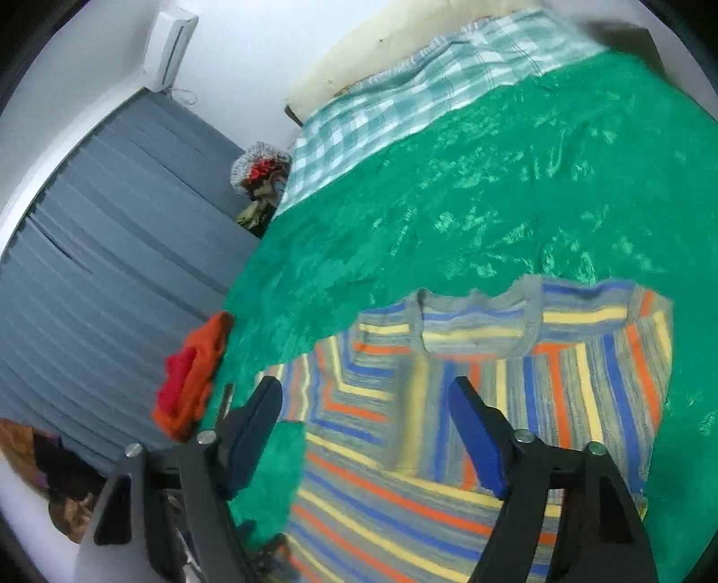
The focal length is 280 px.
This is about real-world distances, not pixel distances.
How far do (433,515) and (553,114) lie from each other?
646 mm

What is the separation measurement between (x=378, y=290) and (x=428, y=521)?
0.334 meters

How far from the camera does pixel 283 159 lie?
207.8 centimetres

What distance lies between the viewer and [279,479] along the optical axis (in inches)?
14.23

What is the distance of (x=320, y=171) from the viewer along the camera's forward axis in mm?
1349

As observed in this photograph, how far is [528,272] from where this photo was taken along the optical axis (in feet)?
0.831

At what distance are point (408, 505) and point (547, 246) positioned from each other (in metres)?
0.304

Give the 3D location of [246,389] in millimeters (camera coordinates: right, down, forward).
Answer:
(-277, 202, 609)

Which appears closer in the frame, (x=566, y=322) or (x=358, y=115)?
(x=566, y=322)

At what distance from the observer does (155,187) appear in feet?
4.961

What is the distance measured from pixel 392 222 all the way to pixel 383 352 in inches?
11.39

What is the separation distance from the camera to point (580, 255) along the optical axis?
21.1 centimetres

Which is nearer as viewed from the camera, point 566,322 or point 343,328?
point 566,322

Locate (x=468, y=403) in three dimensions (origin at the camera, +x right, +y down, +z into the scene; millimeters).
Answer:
(39, 36, 92)

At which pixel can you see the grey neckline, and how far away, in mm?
(475,323), 271 mm

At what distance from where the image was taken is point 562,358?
186 mm

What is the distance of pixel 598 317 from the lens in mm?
172

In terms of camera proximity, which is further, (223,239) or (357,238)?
(223,239)
